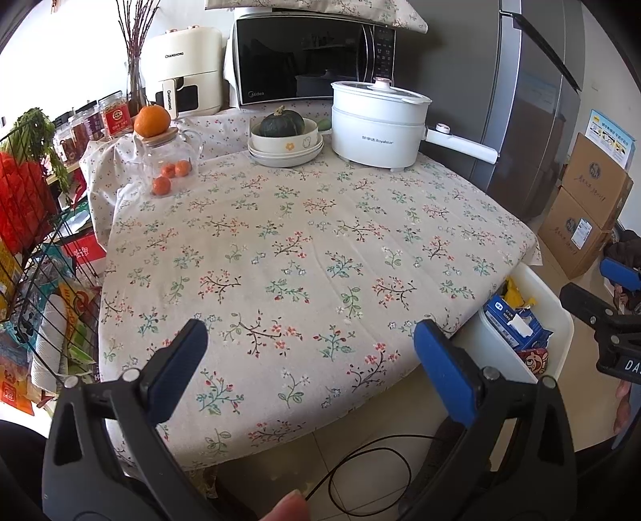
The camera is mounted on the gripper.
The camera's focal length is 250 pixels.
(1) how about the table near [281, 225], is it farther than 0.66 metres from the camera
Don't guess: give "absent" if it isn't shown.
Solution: Nope
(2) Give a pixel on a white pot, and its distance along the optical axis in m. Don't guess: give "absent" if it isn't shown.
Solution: [377, 124], 0.43 metres
